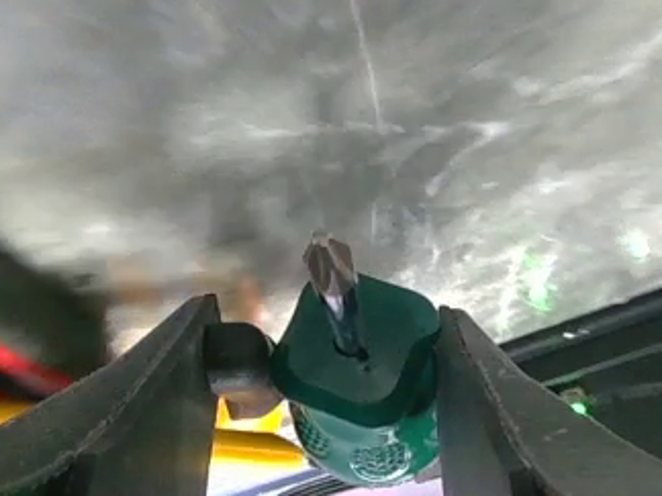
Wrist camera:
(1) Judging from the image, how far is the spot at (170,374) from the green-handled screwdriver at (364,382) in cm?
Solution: 4.2 cm
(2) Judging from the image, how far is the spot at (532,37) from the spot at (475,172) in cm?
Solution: 3.8 cm
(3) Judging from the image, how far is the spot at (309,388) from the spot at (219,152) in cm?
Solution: 4.3 cm
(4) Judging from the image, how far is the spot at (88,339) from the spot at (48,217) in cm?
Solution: 3.8 cm
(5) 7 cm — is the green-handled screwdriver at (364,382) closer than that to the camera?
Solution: no
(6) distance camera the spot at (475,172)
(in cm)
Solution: 15.5 cm
